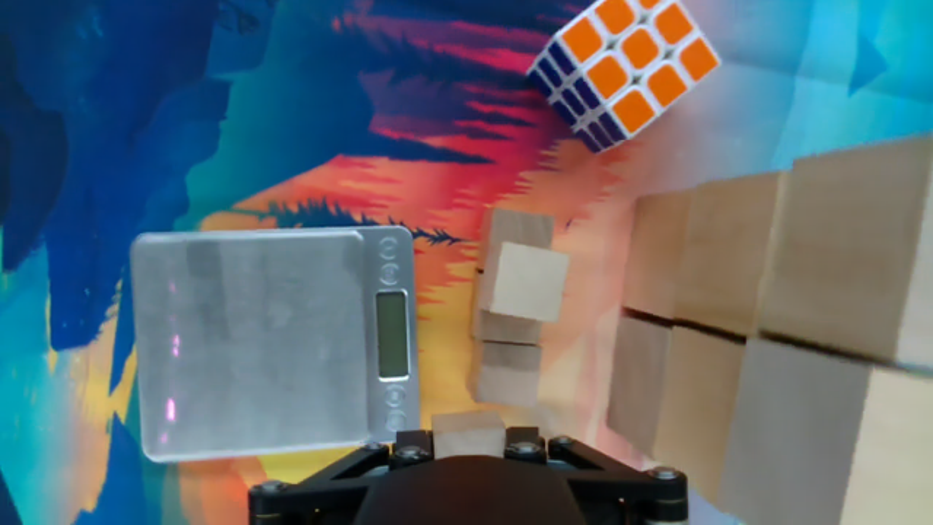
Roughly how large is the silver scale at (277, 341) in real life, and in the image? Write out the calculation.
Real size ~ 12.5 cm
Edges: (138, 348), (414, 336)
Apparent size = sqrt((414 - 138)**2 + (348 - 336)**2) = 276 px
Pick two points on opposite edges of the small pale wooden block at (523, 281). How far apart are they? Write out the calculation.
Real size ~ 3.0 cm
Edges: (517, 316), (530, 247)
Apparent size = sqrt((530 - 517)**2 + (316 - 247)**2) = 70 px
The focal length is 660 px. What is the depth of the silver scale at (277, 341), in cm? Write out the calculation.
Distance from the camera = focal length * real size / apparent size = 660 * 12.5 / 276 = 29.9 cm
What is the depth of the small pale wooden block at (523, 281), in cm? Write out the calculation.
Distance from the camera = focal length * real size / apparent size = 660 * 3.0 / 70 = 28.3 cm
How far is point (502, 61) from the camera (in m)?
0.333
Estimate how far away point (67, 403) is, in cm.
30.8
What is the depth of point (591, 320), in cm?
34.7
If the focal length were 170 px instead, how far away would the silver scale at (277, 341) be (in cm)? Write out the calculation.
Distance from the camera = focal length * real size / apparent size = 170 * 12.5 / 276 = 7.7 cm
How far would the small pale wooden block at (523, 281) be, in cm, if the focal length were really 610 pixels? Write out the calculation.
Distance from the camera = focal length * real size / apparent size = 610 * 3.0 / 70 = 26.1 cm
